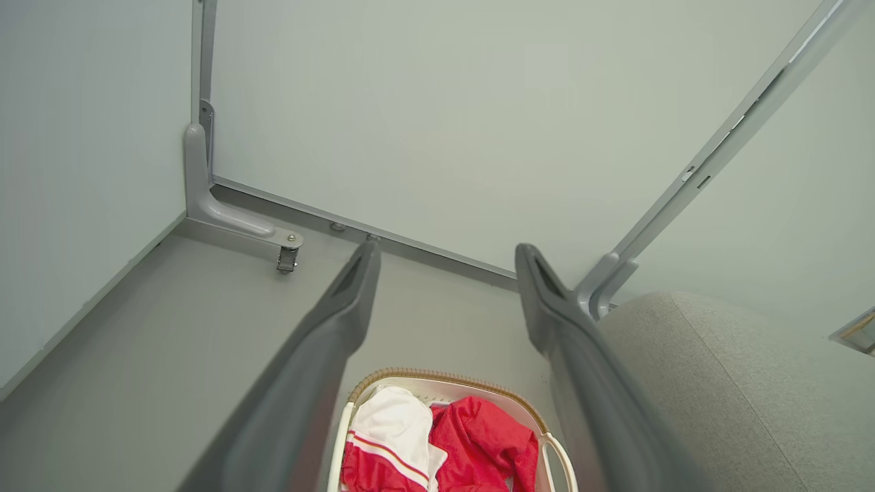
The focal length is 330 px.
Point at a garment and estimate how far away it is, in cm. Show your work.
Position in the image: (487, 443)
Edges: (433, 444), (537, 444)
Span in pixels = 537 - 433 = 104 px
Real span ≈ 14.2 cm
Distance from the camera = focal length · real span / span in pixels = 330 · 14.2 / 104 = 45.1 cm
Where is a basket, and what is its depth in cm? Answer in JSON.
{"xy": [435, 387], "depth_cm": 48.1}
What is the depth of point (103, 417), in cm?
39.9
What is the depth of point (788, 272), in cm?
89.6
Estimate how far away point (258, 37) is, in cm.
55.0
